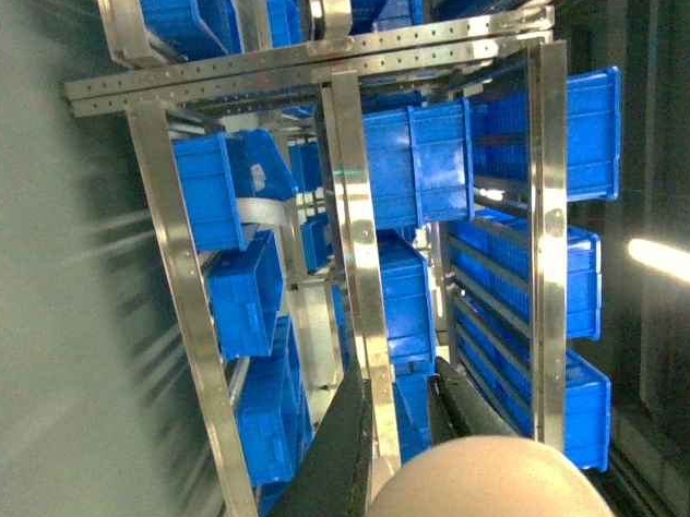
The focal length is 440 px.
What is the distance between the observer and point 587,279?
1.42m

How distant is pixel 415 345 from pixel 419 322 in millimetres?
83

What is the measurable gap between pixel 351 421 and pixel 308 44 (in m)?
1.33

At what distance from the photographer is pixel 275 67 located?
4.272 feet

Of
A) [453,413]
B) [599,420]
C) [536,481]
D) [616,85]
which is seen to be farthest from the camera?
[599,420]

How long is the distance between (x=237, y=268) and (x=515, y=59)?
3.518 feet

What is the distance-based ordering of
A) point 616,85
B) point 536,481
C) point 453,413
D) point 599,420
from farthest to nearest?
point 599,420, point 616,85, point 453,413, point 536,481

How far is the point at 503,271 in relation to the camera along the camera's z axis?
159.8 cm

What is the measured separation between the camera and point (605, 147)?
1193 millimetres

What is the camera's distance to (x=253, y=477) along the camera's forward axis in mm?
1585

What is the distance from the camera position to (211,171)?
1.28 m

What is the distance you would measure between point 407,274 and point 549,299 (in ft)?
1.42

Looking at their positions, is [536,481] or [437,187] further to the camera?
[437,187]

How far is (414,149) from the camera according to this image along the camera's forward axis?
1.26 meters

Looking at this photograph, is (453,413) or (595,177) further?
(595,177)

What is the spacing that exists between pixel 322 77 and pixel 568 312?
3.585 ft

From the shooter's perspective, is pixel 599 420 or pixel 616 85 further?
pixel 599 420

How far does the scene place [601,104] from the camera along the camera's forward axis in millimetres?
1164

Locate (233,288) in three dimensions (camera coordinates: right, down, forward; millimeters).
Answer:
(-371, 100, 1459)

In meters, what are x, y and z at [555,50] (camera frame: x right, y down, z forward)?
(0.533, -0.529, 1.099)

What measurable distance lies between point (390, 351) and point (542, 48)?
3.162ft

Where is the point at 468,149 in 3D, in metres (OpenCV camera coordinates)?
(0.354, -0.311, 1.244)

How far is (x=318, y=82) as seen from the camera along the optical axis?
3.925 ft
